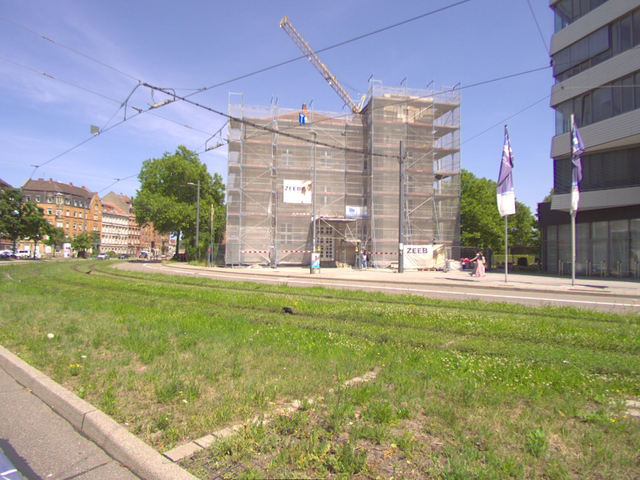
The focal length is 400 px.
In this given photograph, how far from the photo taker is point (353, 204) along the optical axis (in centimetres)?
3714

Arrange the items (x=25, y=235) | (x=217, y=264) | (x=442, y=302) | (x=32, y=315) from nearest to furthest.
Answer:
(x=32, y=315) < (x=442, y=302) < (x=217, y=264) < (x=25, y=235)

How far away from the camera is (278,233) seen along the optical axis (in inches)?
1388

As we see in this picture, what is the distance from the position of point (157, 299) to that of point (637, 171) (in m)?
29.3

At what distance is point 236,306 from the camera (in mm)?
10372

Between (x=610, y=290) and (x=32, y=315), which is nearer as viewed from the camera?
(x=32, y=315)

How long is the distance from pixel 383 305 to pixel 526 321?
145 inches

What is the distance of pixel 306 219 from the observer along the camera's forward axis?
114ft

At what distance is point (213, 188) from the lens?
6004 cm

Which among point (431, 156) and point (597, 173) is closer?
point (597, 173)

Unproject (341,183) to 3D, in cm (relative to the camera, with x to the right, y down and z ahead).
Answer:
(195, -503, 3684)

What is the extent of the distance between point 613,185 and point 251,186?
26.2 meters

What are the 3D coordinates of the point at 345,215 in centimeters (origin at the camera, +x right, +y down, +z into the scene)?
(224, -207, 3520)

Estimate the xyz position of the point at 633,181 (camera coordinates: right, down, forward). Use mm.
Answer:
(19637, -3569, 26515)

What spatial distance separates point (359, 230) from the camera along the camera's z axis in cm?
3778

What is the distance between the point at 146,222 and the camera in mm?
59735

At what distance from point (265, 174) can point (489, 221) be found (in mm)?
39739

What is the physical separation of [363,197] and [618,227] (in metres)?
18.0

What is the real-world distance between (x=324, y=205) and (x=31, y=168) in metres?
23.1

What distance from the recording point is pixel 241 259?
3266 cm

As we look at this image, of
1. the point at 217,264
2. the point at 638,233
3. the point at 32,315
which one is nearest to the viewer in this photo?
the point at 32,315

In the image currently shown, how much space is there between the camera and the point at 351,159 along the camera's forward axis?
37278 millimetres

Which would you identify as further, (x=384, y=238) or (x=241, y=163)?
(x=384, y=238)
